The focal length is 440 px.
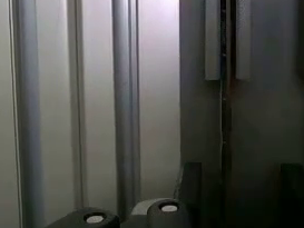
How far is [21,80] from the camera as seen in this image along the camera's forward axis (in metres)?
0.180

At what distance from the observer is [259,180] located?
16.9 cm

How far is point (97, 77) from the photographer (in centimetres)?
17.6

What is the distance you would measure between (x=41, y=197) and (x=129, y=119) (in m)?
0.048

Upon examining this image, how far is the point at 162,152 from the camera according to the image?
0.179 m

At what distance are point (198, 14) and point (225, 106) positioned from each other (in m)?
0.035

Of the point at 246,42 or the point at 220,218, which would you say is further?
the point at 220,218

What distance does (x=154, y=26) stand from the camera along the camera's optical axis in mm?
169

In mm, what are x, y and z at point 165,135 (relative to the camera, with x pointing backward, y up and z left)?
(-177, -8, -6)

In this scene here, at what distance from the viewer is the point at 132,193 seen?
0.185m

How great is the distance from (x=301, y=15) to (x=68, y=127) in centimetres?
10.0

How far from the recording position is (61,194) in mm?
188

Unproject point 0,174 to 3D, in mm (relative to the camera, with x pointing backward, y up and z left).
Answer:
(-189, -23, 60)

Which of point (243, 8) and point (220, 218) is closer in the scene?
point (243, 8)

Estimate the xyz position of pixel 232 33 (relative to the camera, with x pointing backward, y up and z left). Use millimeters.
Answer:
(-144, 27, -27)

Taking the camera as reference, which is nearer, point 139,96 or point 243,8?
point 243,8

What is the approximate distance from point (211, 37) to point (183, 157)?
5.1 cm

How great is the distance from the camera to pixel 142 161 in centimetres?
18.1

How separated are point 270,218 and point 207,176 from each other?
0.031 metres

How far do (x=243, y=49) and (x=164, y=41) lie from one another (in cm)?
3.7

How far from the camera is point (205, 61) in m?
0.146
